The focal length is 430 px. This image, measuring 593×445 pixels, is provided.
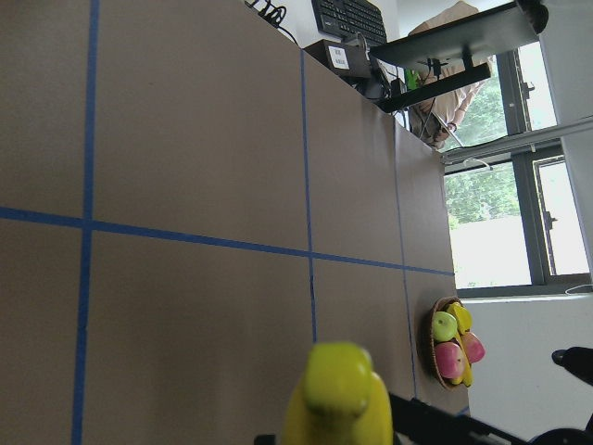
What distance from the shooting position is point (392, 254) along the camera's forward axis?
948 mm

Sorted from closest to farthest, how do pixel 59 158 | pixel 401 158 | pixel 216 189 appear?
pixel 59 158 → pixel 216 189 → pixel 401 158

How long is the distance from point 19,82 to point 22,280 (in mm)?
180

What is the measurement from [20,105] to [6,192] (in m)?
0.083

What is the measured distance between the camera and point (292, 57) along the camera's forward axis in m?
0.748

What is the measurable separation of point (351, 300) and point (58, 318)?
1.673ft

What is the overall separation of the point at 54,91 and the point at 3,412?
289mm

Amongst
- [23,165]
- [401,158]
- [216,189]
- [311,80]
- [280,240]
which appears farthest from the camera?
[401,158]

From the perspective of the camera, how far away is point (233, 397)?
53.6 cm

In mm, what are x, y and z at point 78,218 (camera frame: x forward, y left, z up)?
(415, 211, 6)

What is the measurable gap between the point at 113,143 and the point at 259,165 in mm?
230

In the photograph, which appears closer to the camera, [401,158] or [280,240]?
[280,240]

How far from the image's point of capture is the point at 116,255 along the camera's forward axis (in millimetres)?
441

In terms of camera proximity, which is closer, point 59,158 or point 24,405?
point 24,405

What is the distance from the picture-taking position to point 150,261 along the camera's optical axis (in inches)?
18.54

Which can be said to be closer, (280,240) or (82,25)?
(82,25)

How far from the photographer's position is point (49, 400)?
0.373 m

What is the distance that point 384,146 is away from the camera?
1.000 metres

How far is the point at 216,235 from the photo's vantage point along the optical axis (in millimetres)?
552

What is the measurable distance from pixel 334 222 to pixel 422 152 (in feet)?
1.742

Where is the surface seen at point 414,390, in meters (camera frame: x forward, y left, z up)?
(0.938, -0.257, -0.363)

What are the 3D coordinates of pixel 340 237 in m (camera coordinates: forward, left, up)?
(0.788, -0.081, -0.025)

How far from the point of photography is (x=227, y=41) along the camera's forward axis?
2.030 ft
